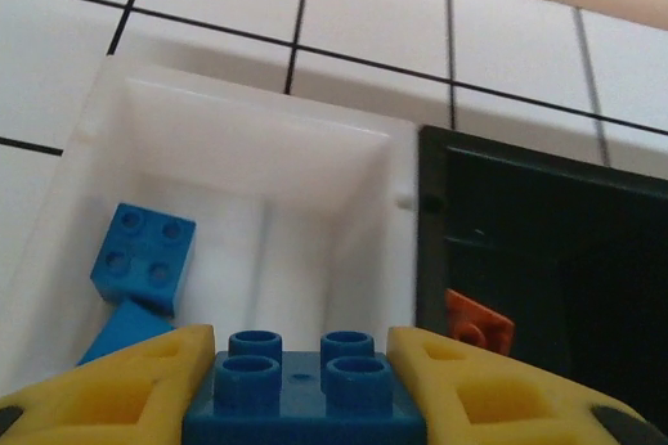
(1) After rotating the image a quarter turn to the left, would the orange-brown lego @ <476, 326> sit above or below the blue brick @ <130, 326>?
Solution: Above.
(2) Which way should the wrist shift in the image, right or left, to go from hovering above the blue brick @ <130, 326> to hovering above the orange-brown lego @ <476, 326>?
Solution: Right.
